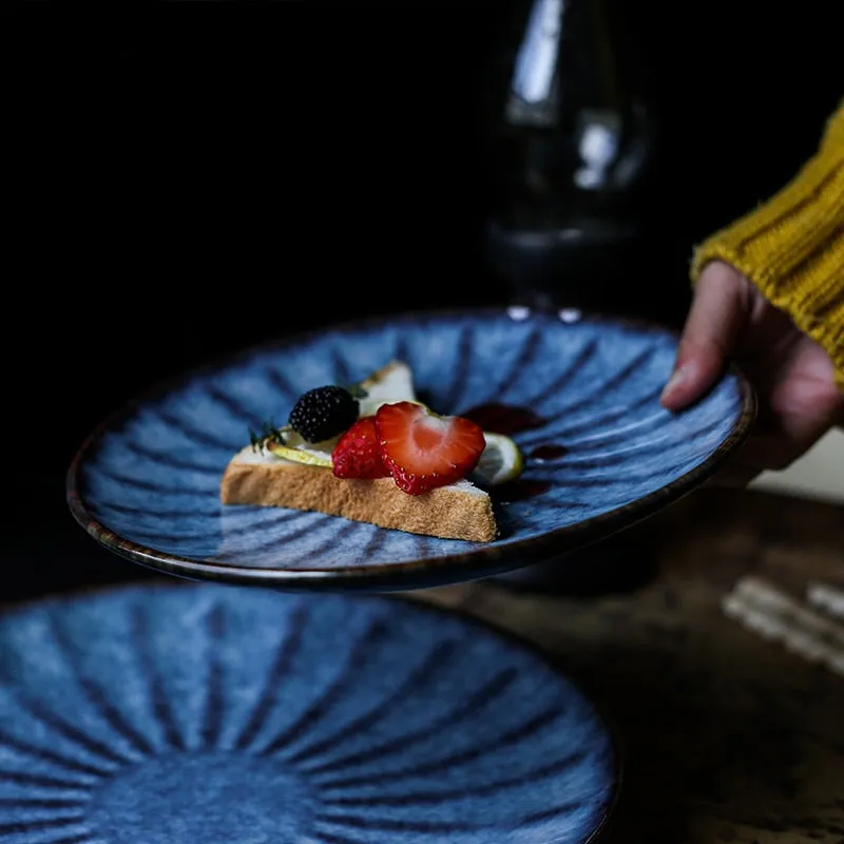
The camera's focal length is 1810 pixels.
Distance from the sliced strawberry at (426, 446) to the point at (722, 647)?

~228mm.

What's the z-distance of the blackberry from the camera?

~668mm.

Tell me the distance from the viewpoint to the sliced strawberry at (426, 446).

~639mm.

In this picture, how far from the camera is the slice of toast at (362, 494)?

~646mm.

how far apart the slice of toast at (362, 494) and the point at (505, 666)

~136mm.

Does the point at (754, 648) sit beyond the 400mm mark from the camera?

Yes.

